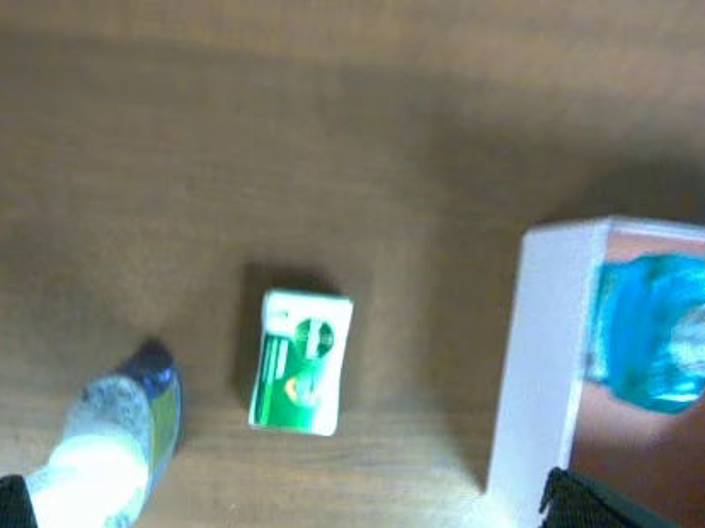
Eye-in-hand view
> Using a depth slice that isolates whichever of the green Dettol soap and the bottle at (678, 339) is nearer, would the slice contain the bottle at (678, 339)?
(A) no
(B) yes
B
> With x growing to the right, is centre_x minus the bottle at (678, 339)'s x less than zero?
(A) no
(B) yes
B
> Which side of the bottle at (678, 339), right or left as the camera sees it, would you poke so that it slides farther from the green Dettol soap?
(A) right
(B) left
B
